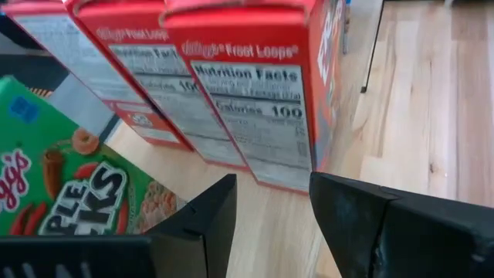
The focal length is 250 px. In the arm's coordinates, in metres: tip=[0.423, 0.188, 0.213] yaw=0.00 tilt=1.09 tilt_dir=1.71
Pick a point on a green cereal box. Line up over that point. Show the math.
Green cereal box: pixel (76, 191)
Spot straight below the gripper: (291, 232)
Gap right in the image ≈ -0.073 m
Gap up in the image ≈ -0.009 m (as if seen from straight overhead; perspective puts the point's pixel above the landing spot)
Image right, in the arm's axes = (cos(yaw), sin(yaw)) = (cos(0.00), sin(0.00)) = (1.000, 0.000)
Image up, in the arm's axes = (-sin(yaw), cos(yaw)) = (0.000, 1.000)
Move = gap right × image right + gap up × image up = -0.073 × (1.000, 0.000) + (-0.009) × (0.000, 1.000) = (-0.073, -0.009) m
New position = tip + move = (0.423, 0.188) + (-0.073, -0.009) = (0.350, 0.179) m
Distance to move = √((-0.073)² + (-0.009)²) = 0.074 m
Lined up before the move (within 0.02 m)? 0.074 ≥ 0.02, so no
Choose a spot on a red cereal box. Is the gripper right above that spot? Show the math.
Red cereal box: pixel (120, 22)
Spot straight below the gripper: (291, 232)
Gap right in the image ≈ -0.036 m
Gap up in the image ≈ 0.028 m
Image right, in the arm's axes = (cos(yaw), sin(yaw)) = (cos(0.00), sin(0.00)) = (1.000, 0.000)
Image up, in the arm's axes = (-sin(yaw), cos(yaw)) = (0.000, 1.000)
Move = gap right × image right + gap up × image up = -0.036 × (1.000, 0.000) + 0.028 × (0.000, 1.000) = (-0.036, 0.028) m
New position = tip + move = (0.423, 0.188) + (-0.036, 0.028) = (0.387, 0.216) m
Distance to move = √((-0.036)² + 0.028²) = 0.046 m
Lined up (within 0.02 m)? 0.046 ≥ 0.02, so no
